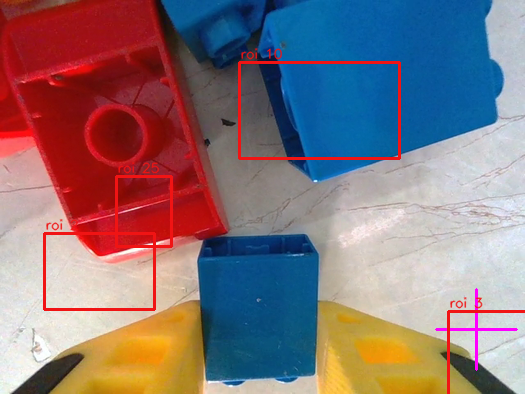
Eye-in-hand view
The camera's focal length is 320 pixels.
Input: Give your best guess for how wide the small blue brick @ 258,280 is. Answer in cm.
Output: approx. 3.0 centimetres
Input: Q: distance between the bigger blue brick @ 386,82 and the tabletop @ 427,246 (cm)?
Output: approx. 6.4 centimetres
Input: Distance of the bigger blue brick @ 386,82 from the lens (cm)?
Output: approx. 5.9 centimetres
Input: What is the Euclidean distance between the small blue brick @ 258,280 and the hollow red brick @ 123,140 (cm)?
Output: approx. 4.7 centimetres
